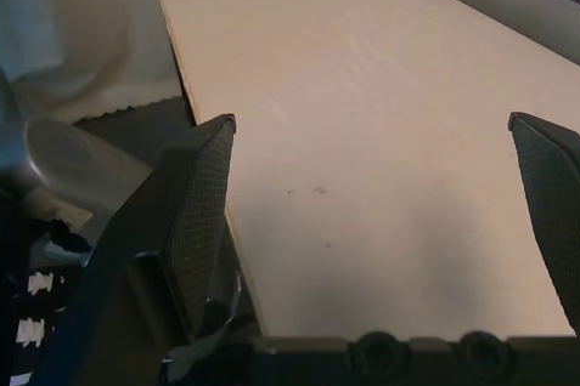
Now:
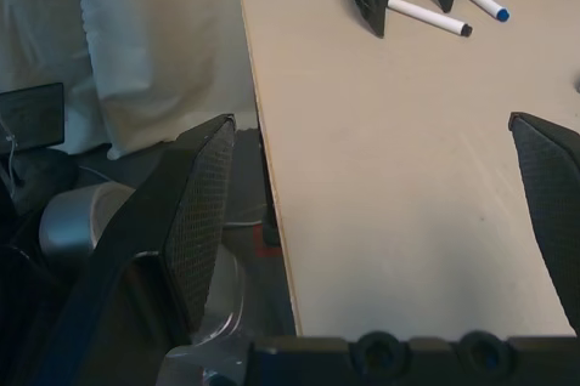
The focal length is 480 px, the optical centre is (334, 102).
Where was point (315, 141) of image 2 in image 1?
[218, 40]
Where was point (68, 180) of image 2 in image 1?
out of view
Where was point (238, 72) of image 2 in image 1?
[155, 41]
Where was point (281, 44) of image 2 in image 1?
out of view
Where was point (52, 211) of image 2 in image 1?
out of view
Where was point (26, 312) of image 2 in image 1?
out of view
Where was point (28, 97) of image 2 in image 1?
out of view
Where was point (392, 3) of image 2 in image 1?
out of view
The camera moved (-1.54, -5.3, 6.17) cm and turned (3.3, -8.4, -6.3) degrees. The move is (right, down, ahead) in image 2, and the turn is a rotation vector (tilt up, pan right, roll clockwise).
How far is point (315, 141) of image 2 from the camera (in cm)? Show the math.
Match in image 1: (218, 40)
Lens distortion: small
Without the rotation = (218, 40) rotated by (-3.3, 8.4, 6.3) degrees = (297, 61)
Shift in y = 61 - 141 = -80 px
Pixels from centre = 61 - 102 = -41 px
Depth = (focal length * move down - pixels from centre * move ahead) / shift = (480 * (-5.3) - (-41) * 6.17) / (-80) = (-2544 - (-252.97)) / (-80) = -2291.03 / (-80) = 28.6 cm
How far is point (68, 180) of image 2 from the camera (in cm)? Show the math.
Match in image 1: out of view, so can't triangulate
Estimated depth ~ 127.1 cm
